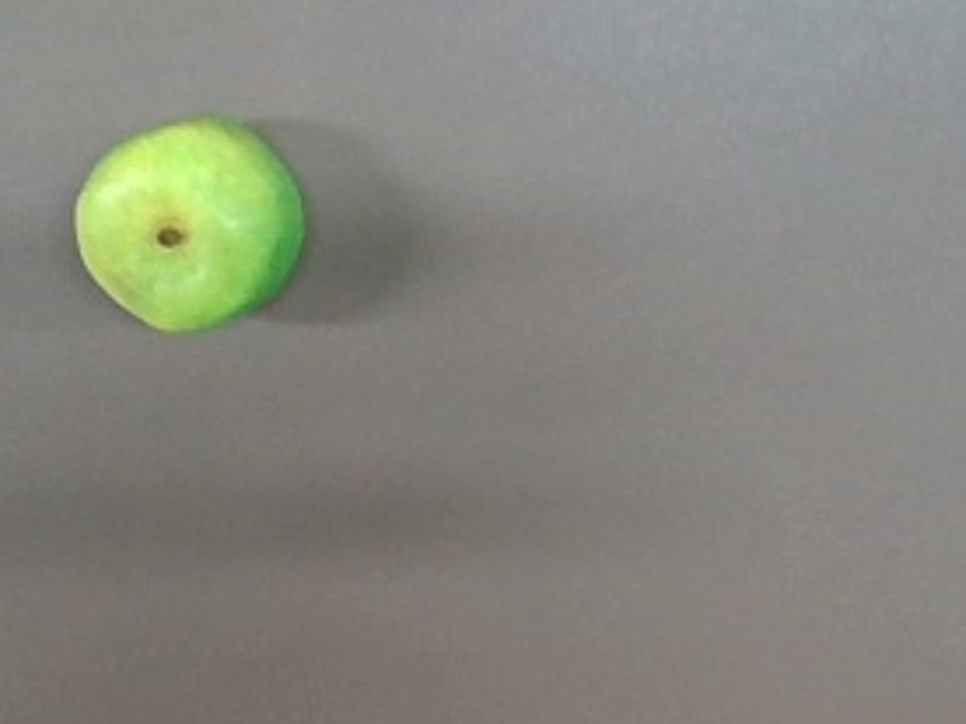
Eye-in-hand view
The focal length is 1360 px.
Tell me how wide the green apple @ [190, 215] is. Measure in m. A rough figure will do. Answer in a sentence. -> The real width of the green apple @ [190, 215] is roughly 0.08 m.
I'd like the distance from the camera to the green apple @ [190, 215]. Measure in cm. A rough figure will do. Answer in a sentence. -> The depth of the green apple @ [190, 215] is 48 cm.
